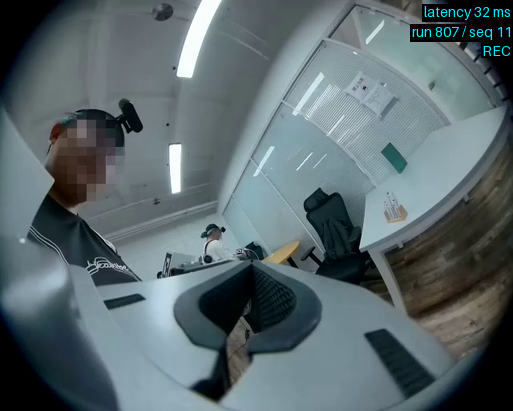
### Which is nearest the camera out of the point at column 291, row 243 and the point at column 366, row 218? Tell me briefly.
The point at column 366, row 218 sits closer.

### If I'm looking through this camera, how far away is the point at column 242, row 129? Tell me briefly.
It's about 2.21 meters away.

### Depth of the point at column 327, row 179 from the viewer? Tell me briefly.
Maybe 1.40 meters.

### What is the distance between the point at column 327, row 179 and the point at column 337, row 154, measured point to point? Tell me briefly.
I get 0.34 meters.

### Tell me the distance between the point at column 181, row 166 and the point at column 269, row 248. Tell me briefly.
3.14 meters or so.

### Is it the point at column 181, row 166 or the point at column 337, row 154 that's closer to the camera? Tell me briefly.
The point at column 337, row 154 is closer.

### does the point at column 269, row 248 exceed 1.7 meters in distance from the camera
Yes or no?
yes

